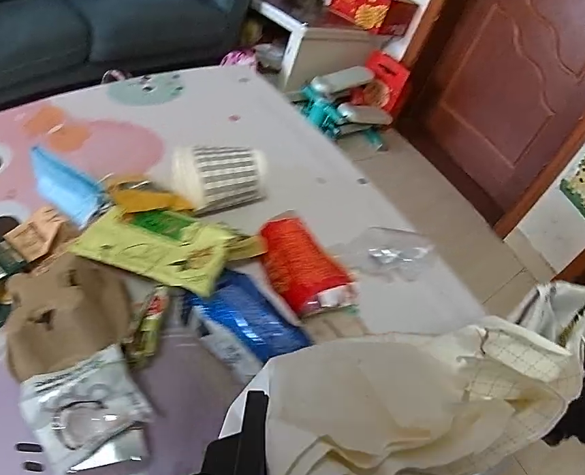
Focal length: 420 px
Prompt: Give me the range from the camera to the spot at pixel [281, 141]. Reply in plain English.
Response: Relative to the camera, the spot at pixel [281, 141] sits at a depth of 53.2 cm.

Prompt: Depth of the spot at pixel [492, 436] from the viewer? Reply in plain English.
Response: The range from the camera to the spot at pixel [492, 436] is 7.1 cm.

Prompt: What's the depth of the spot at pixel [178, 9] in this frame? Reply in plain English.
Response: In this image, the depth of the spot at pixel [178, 9] is roughly 149.7 cm.

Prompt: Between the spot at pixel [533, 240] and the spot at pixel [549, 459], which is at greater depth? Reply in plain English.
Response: Between the spot at pixel [533, 240] and the spot at pixel [549, 459], the greater distance from the camera belongs to the spot at pixel [533, 240].

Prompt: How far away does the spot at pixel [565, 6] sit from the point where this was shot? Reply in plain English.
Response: In this image, the depth of the spot at pixel [565, 6] is roughly 136.9 cm.

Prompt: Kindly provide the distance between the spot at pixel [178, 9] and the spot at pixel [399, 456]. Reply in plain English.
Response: The distance from the spot at pixel [178, 9] to the spot at pixel [399, 456] is 179.7 cm.

